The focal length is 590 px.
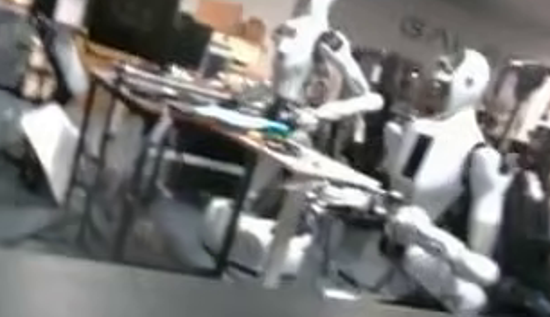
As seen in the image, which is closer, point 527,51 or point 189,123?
point 189,123

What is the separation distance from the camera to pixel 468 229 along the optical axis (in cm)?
198.2

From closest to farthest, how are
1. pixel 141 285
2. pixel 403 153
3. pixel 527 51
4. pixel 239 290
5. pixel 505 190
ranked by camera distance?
1. pixel 141 285
2. pixel 239 290
3. pixel 505 190
4. pixel 403 153
5. pixel 527 51

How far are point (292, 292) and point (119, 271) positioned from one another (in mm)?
221

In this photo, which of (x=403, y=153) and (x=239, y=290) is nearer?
(x=239, y=290)

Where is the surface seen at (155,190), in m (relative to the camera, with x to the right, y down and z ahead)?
(-0.773, 0.202, 3.732)

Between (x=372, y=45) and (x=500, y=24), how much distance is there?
1.338m

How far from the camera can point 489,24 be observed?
7.018 metres

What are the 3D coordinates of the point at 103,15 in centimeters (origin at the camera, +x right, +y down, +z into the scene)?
(-64.0, -52.9, 217.4)

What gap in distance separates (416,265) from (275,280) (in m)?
0.513

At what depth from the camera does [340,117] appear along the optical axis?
9.618ft

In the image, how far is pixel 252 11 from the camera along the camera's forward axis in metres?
7.180

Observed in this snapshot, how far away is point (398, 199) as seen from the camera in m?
1.844

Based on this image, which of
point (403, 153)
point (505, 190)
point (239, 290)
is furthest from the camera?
point (403, 153)

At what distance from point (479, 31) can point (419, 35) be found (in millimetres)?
615

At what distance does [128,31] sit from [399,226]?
1.185 m

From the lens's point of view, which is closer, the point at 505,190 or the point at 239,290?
the point at 239,290

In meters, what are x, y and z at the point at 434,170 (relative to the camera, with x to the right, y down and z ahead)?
(0.518, 0.045, 2.075)

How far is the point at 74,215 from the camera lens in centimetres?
299.0

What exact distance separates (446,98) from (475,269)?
1.931 ft

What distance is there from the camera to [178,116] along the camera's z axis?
7.124ft

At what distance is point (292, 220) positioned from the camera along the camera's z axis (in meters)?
1.903

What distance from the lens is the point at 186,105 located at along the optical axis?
232.2cm
